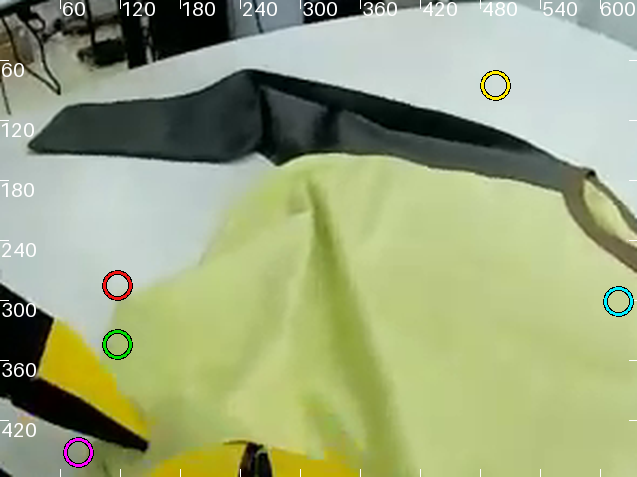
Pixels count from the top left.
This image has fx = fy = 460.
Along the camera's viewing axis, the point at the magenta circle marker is 14.0 centimeters out.
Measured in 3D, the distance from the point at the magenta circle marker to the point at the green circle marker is 5.2 centimeters.
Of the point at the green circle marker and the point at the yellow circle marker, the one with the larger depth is the point at the yellow circle marker.
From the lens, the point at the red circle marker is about 20.8 centimeters away.
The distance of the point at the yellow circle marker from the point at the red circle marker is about 41.0 centimeters.
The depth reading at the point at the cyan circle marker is 20.4 centimeters.
